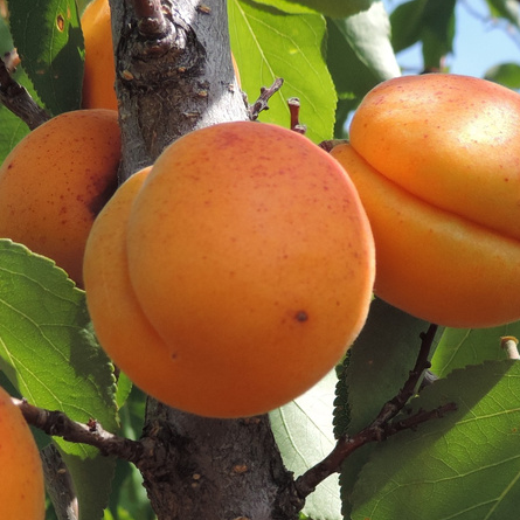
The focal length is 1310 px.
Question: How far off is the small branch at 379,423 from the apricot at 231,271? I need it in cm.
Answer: 6.0 cm

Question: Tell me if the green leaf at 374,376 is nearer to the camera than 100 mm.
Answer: nope

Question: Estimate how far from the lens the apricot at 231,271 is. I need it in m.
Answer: 0.197 m

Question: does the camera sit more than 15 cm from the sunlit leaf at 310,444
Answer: yep

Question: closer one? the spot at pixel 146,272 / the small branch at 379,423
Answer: the spot at pixel 146,272

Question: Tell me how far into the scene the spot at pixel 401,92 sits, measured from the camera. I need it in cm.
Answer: 23.8 cm

